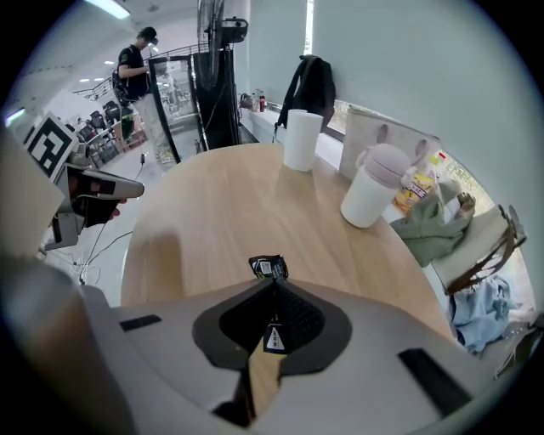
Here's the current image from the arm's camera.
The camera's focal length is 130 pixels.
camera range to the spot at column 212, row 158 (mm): 345
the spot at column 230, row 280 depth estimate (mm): 147
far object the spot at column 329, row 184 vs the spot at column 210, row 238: spot at column 329, row 184
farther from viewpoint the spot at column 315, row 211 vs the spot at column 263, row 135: spot at column 263, row 135
